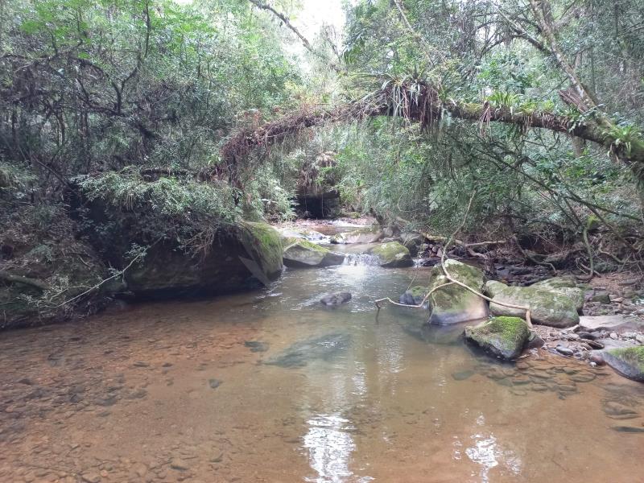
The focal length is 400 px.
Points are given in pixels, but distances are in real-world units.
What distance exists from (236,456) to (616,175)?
643 cm

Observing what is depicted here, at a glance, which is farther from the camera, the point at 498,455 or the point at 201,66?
the point at 201,66

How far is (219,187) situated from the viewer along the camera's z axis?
744 centimetres

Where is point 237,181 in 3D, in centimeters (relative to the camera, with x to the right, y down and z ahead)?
(-166, -117, 785)

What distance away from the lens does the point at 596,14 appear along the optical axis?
7.05m

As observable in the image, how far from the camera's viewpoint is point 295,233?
16.2m

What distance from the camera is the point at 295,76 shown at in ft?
28.7

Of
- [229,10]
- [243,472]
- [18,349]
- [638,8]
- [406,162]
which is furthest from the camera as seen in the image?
[229,10]

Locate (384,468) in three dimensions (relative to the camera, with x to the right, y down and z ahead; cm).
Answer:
(47, 172, 304)

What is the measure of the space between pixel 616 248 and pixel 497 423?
250 inches

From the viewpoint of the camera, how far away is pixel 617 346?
16.4ft

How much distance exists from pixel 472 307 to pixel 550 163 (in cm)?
267

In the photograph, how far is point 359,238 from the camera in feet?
51.0

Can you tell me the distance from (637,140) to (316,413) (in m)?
5.30

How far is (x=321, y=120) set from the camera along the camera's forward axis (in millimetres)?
7035

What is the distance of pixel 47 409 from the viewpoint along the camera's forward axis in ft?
12.9

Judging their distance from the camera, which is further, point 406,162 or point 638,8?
point 406,162

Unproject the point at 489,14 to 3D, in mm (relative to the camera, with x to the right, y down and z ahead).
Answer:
(3057, -4161, 7363)

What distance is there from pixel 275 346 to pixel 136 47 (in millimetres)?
5705

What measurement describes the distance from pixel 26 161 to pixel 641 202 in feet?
32.2

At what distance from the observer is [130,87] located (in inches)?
292

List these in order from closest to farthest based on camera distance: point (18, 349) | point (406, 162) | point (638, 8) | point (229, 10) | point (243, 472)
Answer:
1. point (243, 472)
2. point (18, 349)
3. point (638, 8)
4. point (406, 162)
5. point (229, 10)

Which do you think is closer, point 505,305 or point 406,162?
point 505,305
